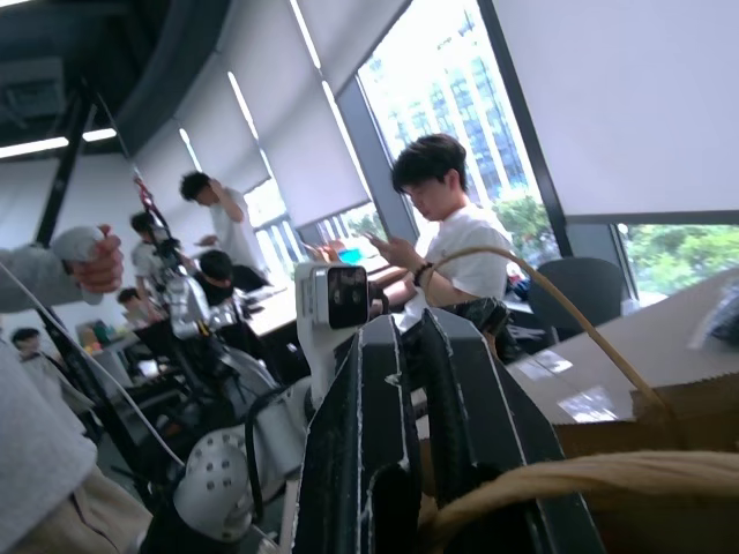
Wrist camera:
the spot at pixel (311, 345)/the spot at pixel (450, 319) closer to camera	the spot at pixel (450, 319)
the spot at pixel (456, 193)/the spot at pixel (564, 373) closer to camera	the spot at pixel (564, 373)
the spot at pixel (395, 365)/the spot at pixel (463, 225) closer to camera	the spot at pixel (395, 365)
the spot at pixel (654, 143) camera distance	98.4 centimeters
3D distance between the spot at pixel (456, 193) and the spot at pixel (463, 225)	9.6 centimeters
distance the spot at pixel (395, 365) to the spot at pixel (450, 319)	2.1 centimeters
